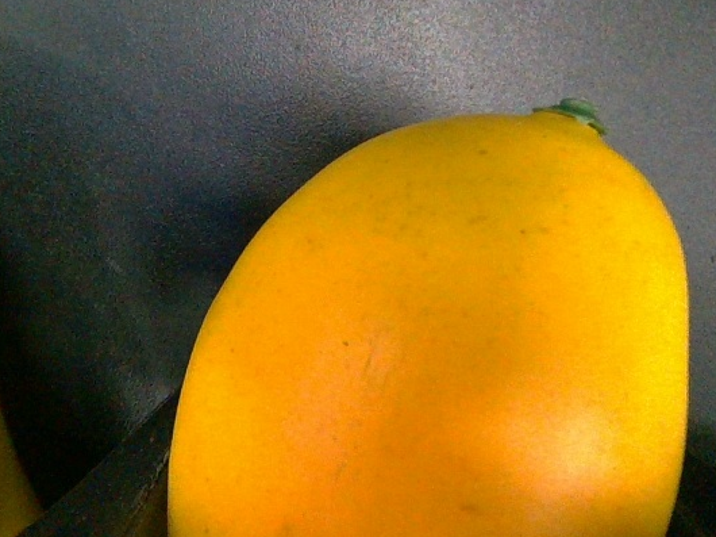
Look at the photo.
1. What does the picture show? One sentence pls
A close-up of a rounded yellow-orange fruit-like object with a green stem tip against a dark grey surface.
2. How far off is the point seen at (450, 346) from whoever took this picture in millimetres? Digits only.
55
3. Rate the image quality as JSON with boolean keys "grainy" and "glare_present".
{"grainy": true, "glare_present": true}
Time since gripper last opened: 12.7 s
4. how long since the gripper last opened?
12.7 s
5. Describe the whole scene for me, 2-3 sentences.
A large, smooth yellow-orange fruit, or a model of one, with a small green stem piece at its top fills much of the view. It is in front of a dark grey, slightly textured surface. Dark shapes, probably parts of the gripper, show at the lower edges, with a bit of yellow in the bottom-left corner.
